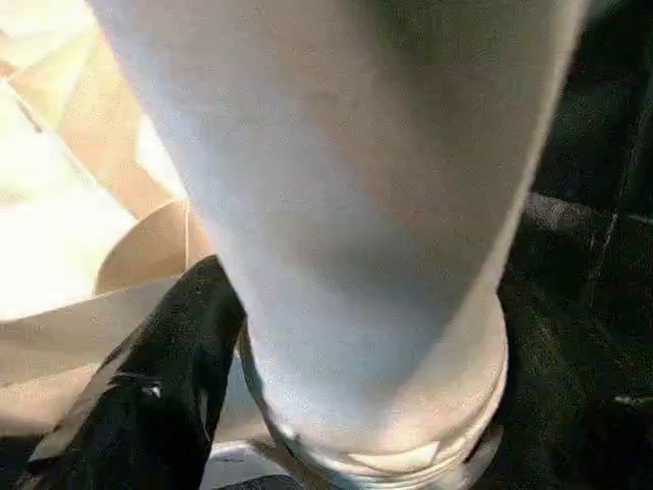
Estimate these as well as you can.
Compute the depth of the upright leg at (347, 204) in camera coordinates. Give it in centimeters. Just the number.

4.8

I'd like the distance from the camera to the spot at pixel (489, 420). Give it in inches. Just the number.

2.9

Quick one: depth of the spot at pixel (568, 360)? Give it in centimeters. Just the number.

6.7

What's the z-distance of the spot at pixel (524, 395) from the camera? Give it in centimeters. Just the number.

7.0

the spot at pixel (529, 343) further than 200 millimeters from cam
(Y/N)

N.

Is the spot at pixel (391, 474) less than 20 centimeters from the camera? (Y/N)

Y.

